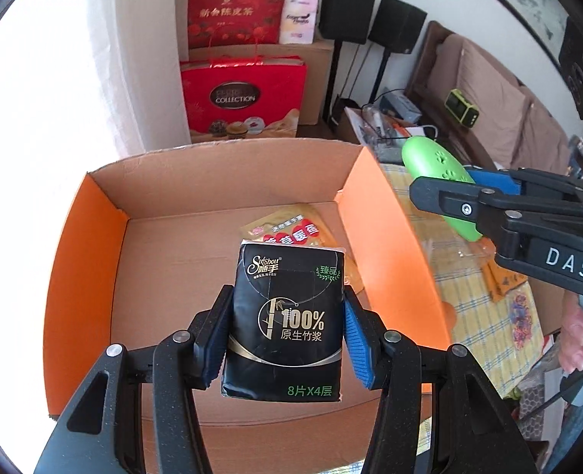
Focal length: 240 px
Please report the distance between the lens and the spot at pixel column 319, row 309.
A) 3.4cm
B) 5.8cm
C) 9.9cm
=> C) 9.9cm
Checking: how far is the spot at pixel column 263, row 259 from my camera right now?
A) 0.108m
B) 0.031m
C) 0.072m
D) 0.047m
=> A) 0.108m
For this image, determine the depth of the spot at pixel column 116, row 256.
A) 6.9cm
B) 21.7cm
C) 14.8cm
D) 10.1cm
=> B) 21.7cm
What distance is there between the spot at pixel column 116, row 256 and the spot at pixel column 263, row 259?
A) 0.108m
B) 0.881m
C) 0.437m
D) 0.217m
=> D) 0.217m
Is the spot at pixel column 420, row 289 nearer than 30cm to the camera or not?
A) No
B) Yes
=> B) Yes
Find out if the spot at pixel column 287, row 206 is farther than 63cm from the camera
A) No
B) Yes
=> A) No
